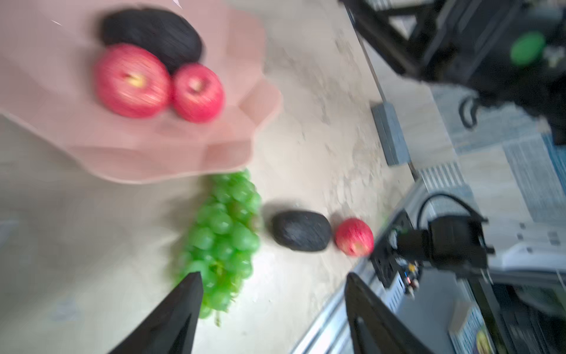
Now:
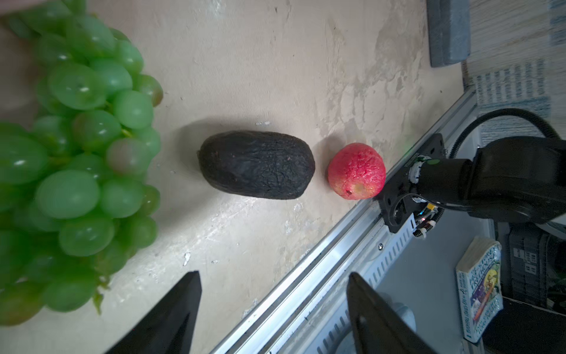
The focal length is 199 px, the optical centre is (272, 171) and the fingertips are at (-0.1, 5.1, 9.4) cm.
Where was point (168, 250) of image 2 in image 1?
[247, 289]
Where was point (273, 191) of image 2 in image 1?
[312, 245]
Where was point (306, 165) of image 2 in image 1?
[328, 230]
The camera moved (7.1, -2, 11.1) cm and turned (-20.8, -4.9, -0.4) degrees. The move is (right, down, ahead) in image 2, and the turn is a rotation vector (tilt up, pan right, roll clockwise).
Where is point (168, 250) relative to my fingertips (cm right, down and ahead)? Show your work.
Same point in image 1: (247, 289)
Lens distortion: small
Corrected for the turn = (247, 289) rotated by (20.8, 4.9, 0.4) degrees = (266, 205)
Shift in x = 266 - 168 = 98 px
Pixels from centre = 266 - 272 = -6 px
Depth = (focal length * move right - pixels from centre * move ahead) / shift = (199 * 7.1 - (-6) * 11.1) / 98 = (1412.9 - (-66.6)) / 98 = 1479.5 / 98 = 15.1 cm
Right of the camera ≈ -7.9 cm
Down from the camera ≈ 5.6 cm
From the fingertips = (right, down, depth) - fingertips = (-7.9, 5.6, 15.1) - (-0.1, 5.1, 9.4) = (-7.8, 0.5, 5.7) cm
Between the fingers? no
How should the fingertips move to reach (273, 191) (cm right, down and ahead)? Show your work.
Same point in image 1: (312, 245)
Lens distortion: small
Corrected for the turn = (312, 245) rotated by (20.8, 4.9, 0.4) degrees = (327, 171)
Shift in x = 327 - 273 = 54 px
Pixels from centre = 327 - 272 = 55 px
Depth = (focal length * move right - pixels from centre * move ahead) / shift = (199 * 7.1 - 55 * 11.1) / 54 = (1412.9 - 610.5) / 54 = 802.4 / 54 = 14.9 cm
Right of the camera = (x - centre x) * depth / focal length = (273 - 272) * 14.9 / 199 = 0.1 cm
Down from the camera = (y - centre y) * depth / focal length = (191 - 171) * 14.9 / 199 = 1.5 cm
From the fingertips = (right, down, depth) - fingertips = (0.1, 1.5, 14.9) - (-0.1, 5.1, 9.4) = (0.2, -3.6, 5.5) cm
Between the fingers? no
